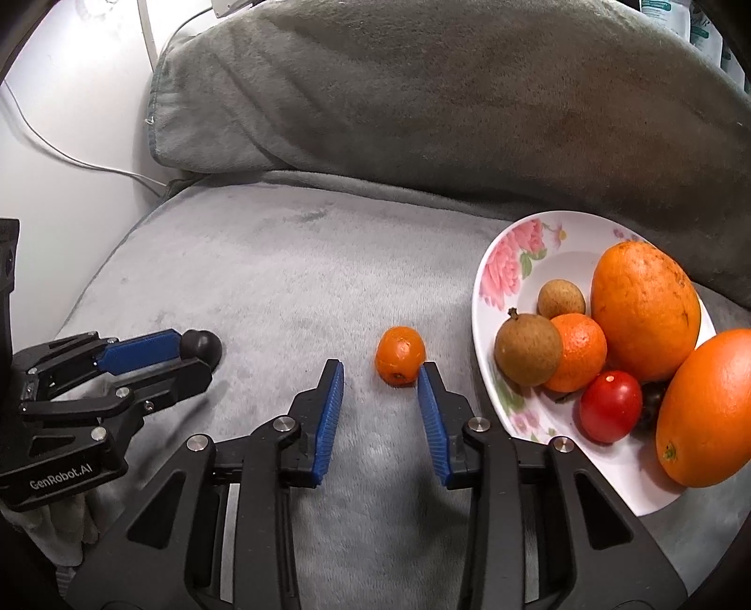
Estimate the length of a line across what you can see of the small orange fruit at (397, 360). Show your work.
True span ≈ 2.8 cm
Edges: (387, 384), (412, 328)
Span in the image = √((412 - 387)² + (384 - 328)²) = 61 px
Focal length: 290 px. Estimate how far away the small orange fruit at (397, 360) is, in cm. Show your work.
Depth = focal length · true span / span in the image = 290 · 2.8 / 61 = 13.3 cm
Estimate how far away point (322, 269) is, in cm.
18.5
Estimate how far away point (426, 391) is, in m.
0.100
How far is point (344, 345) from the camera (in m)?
0.148
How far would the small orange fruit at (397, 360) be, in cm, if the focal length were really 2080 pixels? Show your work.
Depth = focal length · true span / span in the image = 2080 · 2.8 / 61 = 95.5 cm
